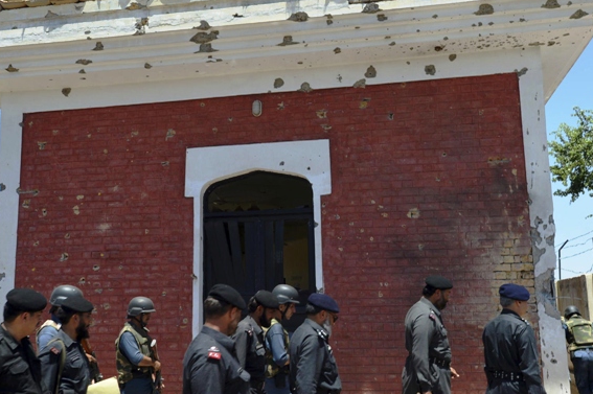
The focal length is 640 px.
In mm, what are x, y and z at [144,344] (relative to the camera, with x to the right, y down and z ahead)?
(-1478, 1437, 6190)

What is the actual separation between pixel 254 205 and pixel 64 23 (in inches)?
142

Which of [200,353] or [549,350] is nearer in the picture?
[200,353]

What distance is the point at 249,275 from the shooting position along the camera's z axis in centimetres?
741

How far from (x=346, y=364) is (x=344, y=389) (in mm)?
264

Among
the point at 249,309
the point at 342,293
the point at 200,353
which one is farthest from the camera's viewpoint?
the point at 342,293

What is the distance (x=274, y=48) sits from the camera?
7.04 m

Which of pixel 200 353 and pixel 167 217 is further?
pixel 167 217

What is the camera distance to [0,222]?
7.76 metres

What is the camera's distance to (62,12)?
290 inches

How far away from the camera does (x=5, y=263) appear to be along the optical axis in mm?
7636

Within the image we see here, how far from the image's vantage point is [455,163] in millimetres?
6970

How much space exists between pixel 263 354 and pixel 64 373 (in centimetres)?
156

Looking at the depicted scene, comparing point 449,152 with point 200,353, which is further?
point 449,152

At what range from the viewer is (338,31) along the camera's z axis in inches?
269

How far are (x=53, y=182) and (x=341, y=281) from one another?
12.2ft

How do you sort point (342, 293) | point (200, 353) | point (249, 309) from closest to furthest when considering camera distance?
point (200, 353), point (249, 309), point (342, 293)

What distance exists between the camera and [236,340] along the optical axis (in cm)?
522

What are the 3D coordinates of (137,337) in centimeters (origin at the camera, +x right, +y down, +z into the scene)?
(-153, 135, 612)

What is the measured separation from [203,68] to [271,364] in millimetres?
3521

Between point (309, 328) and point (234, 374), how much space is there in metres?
1.08

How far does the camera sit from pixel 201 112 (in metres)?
7.63

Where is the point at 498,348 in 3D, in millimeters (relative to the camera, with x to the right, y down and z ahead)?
(1476, 1110, 4683)
